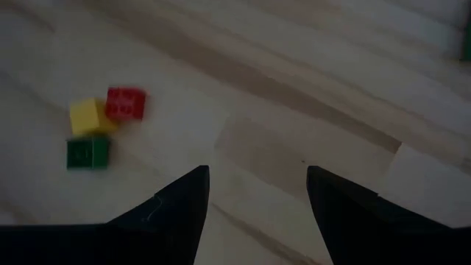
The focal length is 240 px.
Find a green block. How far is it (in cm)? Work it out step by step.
Position in the image: (87, 148)
Opposite edges: (88, 137), (88, 168)
Span in pixels = 168 - 137 = 31 px
Actual span ≈ 3.1 cm
Distance = focal length · actual span / span in pixels = 240 · 3.1 / 31 = 24.0 cm
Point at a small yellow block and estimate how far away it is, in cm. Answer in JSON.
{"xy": [90, 121], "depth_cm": 23.5}
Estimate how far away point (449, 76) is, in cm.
21.3
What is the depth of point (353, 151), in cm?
22.1
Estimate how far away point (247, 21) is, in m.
0.25
